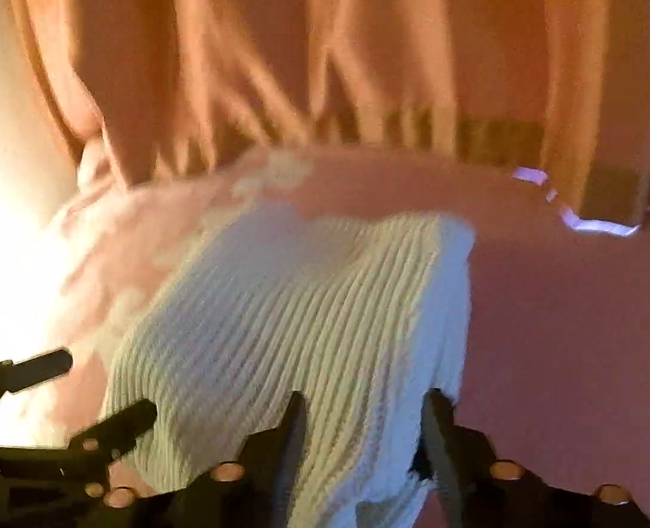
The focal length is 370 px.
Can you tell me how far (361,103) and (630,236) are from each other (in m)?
0.371

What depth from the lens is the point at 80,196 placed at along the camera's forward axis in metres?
0.624

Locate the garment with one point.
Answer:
(292, 328)

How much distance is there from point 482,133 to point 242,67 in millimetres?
309

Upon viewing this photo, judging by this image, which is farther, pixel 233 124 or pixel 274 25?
pixel 233 124

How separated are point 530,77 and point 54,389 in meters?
0.646

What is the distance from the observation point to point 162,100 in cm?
48.3

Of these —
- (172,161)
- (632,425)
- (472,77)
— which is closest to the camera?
(632,425)

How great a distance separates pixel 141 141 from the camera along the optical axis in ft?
1.714

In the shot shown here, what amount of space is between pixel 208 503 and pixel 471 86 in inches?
16.90

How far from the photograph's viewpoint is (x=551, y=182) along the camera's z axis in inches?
14.42

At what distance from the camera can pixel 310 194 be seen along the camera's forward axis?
0.459 metres

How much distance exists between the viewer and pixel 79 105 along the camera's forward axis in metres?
0.450

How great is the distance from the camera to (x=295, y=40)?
383 mm

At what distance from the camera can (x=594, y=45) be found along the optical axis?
0.208 metres

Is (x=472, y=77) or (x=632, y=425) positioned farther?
(x=472, y=77)

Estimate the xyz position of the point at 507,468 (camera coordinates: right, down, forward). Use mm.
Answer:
(44, 49, 70)

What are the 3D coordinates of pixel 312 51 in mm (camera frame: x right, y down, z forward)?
(-21, -258, 389)

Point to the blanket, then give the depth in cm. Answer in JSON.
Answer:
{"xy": [632, 358], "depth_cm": 22.5}
